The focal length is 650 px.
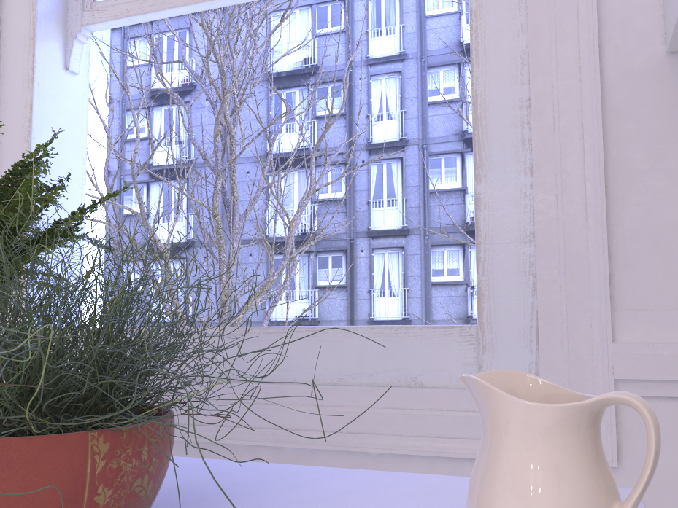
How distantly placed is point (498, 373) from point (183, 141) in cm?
513

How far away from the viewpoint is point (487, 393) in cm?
47

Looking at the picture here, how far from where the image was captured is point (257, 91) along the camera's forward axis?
5.16 meters

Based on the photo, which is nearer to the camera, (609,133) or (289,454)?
(609,133)

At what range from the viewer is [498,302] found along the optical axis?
3.65ft

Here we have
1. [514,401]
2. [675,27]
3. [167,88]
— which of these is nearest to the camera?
[514,401]

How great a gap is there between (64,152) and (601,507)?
60.1 inches

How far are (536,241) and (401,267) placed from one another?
3.54 m

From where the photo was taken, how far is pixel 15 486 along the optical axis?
484mm

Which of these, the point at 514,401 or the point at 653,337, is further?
the point at 653,337

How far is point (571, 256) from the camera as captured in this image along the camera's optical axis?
1.04 m

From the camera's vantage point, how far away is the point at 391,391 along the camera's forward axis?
3.70ft

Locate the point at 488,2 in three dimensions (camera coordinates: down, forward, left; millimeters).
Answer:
(-455, 1173, -271)

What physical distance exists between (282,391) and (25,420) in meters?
0.72

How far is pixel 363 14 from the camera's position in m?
4.90

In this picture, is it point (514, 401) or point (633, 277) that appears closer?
point (514, 401)

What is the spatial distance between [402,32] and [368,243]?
1572mm

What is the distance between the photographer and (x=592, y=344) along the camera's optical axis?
3.33 ft

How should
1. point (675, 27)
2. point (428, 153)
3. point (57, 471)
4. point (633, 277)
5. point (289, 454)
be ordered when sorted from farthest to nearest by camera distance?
point (428, 153) > point (289, 454) > point (633, 277) > point (675, 27) > point (57, 471)

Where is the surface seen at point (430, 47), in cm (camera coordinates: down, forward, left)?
(-150, 469, -66)

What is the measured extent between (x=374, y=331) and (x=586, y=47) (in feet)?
1.98

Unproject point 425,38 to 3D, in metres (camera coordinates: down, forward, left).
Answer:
(-1.56, 4.70, -0.63)

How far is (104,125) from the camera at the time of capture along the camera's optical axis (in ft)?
10.4
